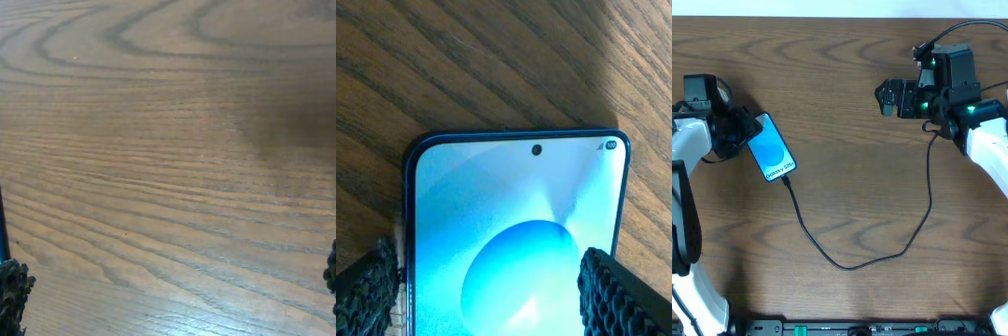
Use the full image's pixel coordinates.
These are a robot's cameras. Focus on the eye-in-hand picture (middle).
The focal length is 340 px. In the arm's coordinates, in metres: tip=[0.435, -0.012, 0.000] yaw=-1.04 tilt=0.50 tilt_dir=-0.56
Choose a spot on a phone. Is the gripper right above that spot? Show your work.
Phone: at (515, 200)
Spot straight below the gripper: (474, 256)
Gap right in the image ≈ 0.013 m
Gap up in the image ≈ 0.016 m
Image right, in the arm's axes = (cos(yaw), sin(yaw)) = (cos(-1.04), sin(-1.04)) = (0.506, -0.862)
Image up, in the arm's axes = (-sin(yaw), cos(yaw)) = (0.862, 0.506)
Move = gap right × image right + gap up × image up = 0.013 × (0.506, -0.862) + 0.016 × (0.862, 0.506) = (0.020, -0.003) m
New position = tip + move = (0.435, -0.012) + (0.020, -0.003) = (0.455, -0.015) m
Length of the move = √(0.020² + (-0.003)²) = 0.02022 m
Lined up (within 0.02 m)? 0.02022 ≥ 0.02, so no
